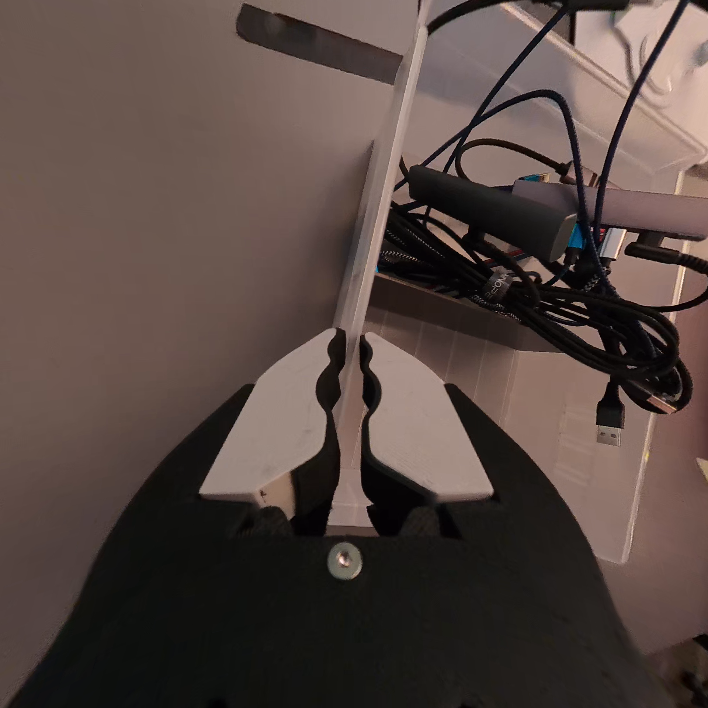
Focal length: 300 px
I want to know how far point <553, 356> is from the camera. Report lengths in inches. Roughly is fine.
12 in

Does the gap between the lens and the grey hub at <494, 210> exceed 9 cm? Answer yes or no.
yes

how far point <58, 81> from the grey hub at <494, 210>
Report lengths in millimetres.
268 mm

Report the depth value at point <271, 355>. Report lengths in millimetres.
220 mm

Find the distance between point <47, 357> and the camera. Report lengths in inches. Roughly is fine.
7 in

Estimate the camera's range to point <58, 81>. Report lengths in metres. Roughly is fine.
0.18 m

